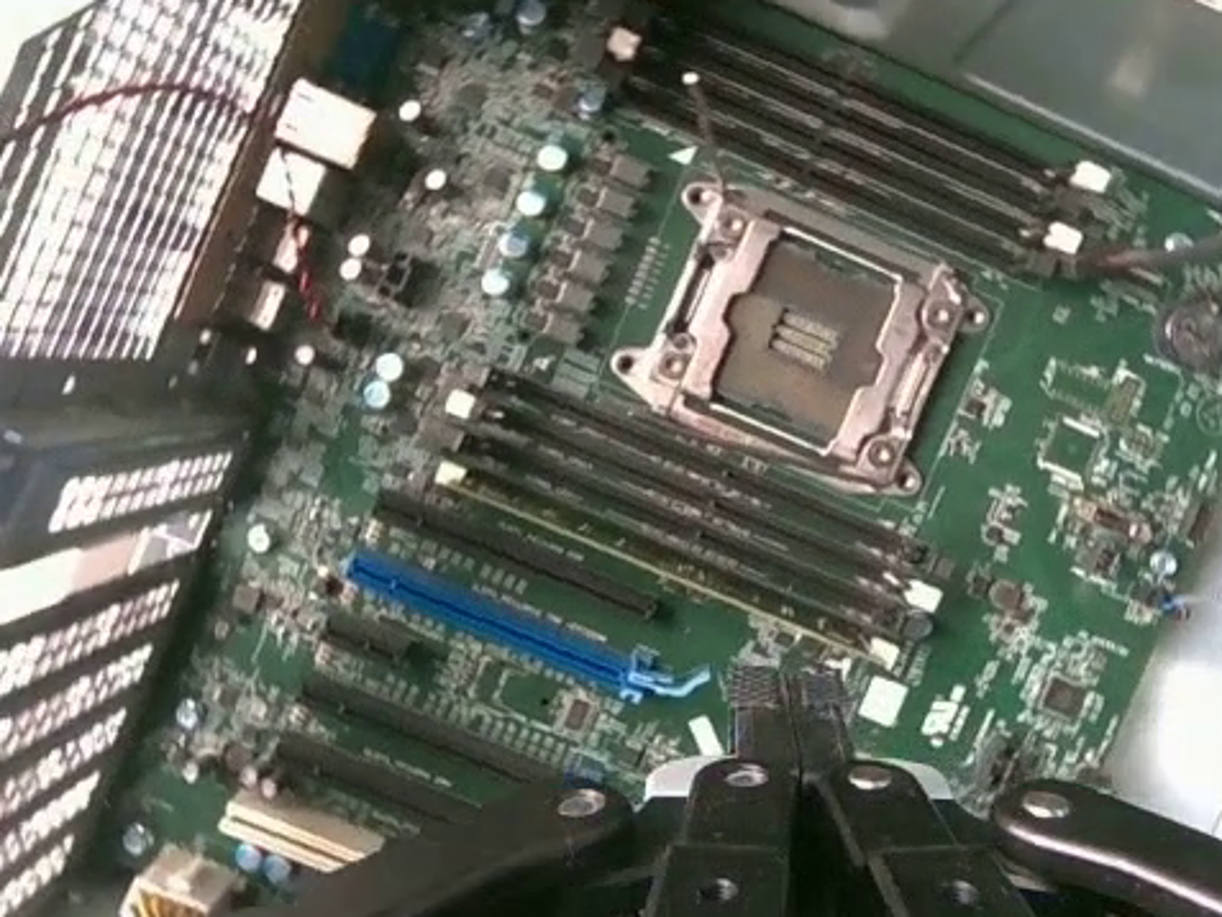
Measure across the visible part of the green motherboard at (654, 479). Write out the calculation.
Actual span ≈ 28.5 cm
Endpoints: (291, 368), (1158, 633)
Span in pixels = √((1158 − 291)² + (633 − 368)²) = 907 px
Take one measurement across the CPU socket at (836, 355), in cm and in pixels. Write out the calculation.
Actual span ≈ 8.4 cm
Endpoints: (676, 289), (929, 394)
Span in pixels = √((929 − 676)² + (394 − 289)²) = 274 px
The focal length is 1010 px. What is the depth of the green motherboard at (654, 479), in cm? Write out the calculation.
Depth = focal length × actual span / span in pixels = 1010 × 28.5 / 907 = 31.7 cm
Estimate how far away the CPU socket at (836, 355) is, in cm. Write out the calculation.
Depth = focal length × actual span / span in pixels = 1010 × 8.4 / 274 = 31.0 cm
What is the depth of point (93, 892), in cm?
30.2
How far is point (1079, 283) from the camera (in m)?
0.320
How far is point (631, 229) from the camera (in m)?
0.312
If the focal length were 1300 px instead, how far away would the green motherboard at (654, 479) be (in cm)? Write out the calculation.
Depth = focal length × actual span / span in pixels = 1300 × 28.5 / 907 = 40.8 cm
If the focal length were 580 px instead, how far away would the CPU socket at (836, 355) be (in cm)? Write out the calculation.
Depth = focal length × actual span / span in pixels = 580 × 8.4 / 274 = 17.8 cm
